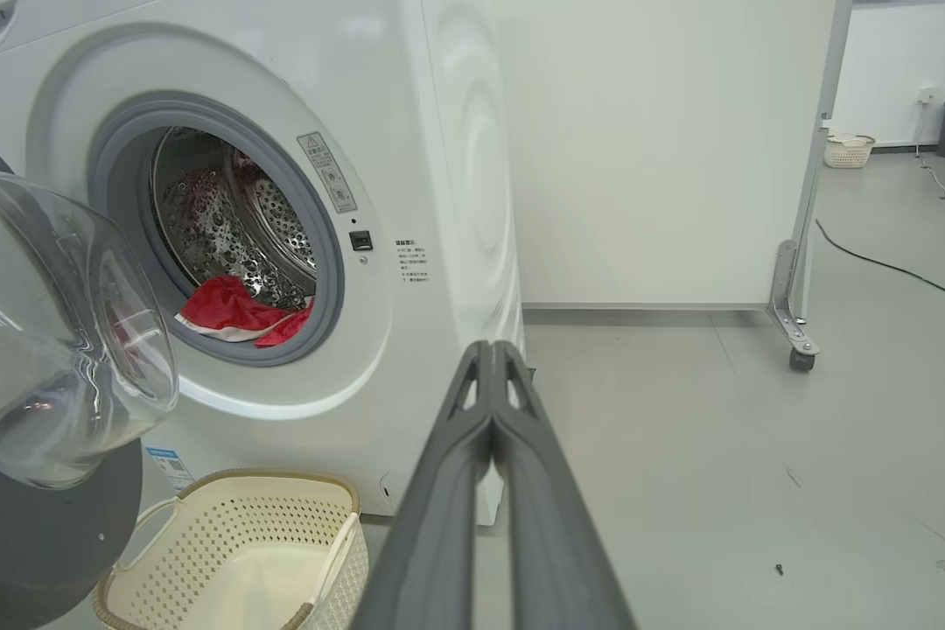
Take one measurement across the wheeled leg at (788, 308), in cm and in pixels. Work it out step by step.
Real size: about 22.8 cm
Endpoints: (778, 257), (801, 371)
Size in the image = sqrt((801 - 778)^2 + (371 - 257)^2) = 116 px
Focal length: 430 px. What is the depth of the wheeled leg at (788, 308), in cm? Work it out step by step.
Depth = focal length * real size / size in the image = 430 * 22.8 / 116 = 84.5 cm
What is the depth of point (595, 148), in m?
0.82
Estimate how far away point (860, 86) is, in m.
1.99
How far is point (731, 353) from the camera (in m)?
0.90
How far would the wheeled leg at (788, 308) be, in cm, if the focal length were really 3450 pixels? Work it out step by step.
Depth = focal length * real size / size in the image = 3450 * 22.8 / 116 = 678.1 cm
